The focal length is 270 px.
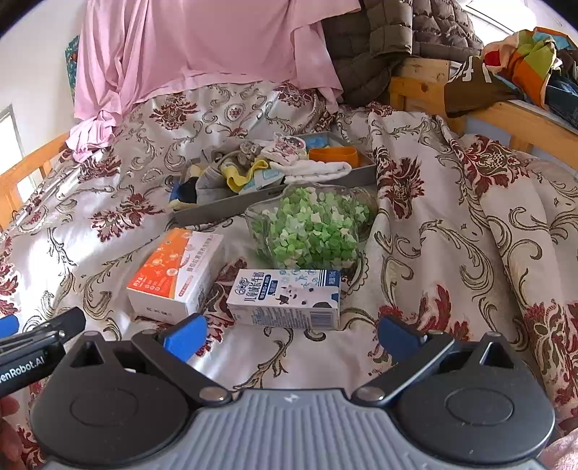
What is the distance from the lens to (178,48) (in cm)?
75.7

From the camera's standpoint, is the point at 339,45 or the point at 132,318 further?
the point at 339,45

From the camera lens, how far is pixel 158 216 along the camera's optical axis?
0.410m

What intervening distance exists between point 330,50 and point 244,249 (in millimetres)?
750

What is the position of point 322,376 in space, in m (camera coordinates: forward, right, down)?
(0.213, 0.025, 0.107)

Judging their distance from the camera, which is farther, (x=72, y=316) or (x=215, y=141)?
(x=215, y=141)

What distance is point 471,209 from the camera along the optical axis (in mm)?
297

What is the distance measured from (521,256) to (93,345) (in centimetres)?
32.1

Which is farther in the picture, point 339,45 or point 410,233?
point 339,45

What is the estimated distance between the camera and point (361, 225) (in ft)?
1.087

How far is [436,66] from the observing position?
0.483 m

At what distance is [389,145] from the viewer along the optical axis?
477mm

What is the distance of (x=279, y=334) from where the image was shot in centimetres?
25.4

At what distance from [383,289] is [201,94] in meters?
0.761

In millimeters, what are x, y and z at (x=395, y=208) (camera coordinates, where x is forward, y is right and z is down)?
(377, 152, -64)

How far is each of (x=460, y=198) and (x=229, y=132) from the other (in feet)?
1.808

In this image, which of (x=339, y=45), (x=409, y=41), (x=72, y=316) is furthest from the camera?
(x=339, y=45)

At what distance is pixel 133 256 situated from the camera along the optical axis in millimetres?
336

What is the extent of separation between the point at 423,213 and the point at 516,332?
0.184 metres

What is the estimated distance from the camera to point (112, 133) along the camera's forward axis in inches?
27.46

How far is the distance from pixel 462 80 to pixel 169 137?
704 mm

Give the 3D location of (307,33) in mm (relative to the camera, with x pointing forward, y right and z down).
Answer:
(639, 47, -690)

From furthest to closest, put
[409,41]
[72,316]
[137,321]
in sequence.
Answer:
[409,41] > [137,321] > [72,316]
